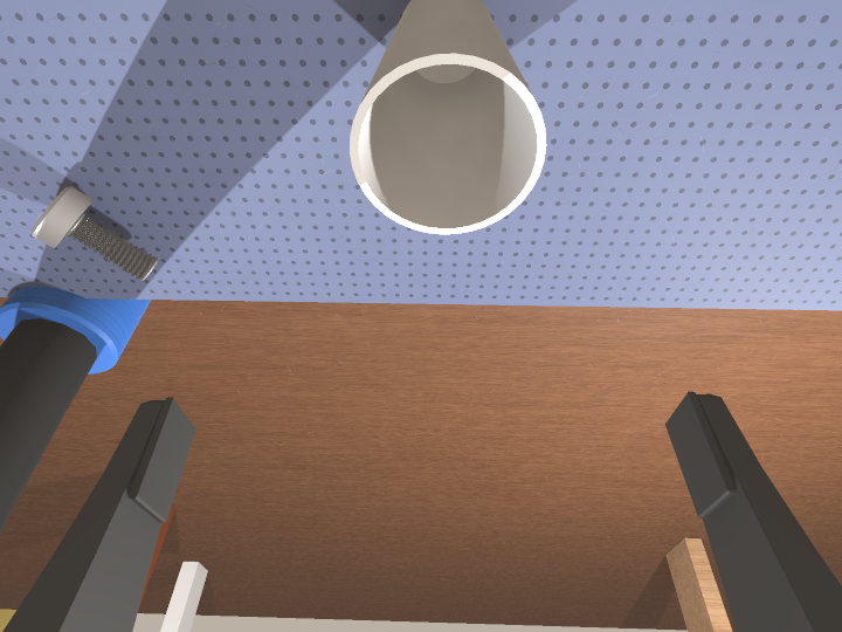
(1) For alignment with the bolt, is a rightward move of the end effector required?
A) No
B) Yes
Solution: A
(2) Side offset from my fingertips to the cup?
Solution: right 1.1cm
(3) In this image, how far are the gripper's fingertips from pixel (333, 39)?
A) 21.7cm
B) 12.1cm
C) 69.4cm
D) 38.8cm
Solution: A
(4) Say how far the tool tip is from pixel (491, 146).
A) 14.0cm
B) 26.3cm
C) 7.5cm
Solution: A
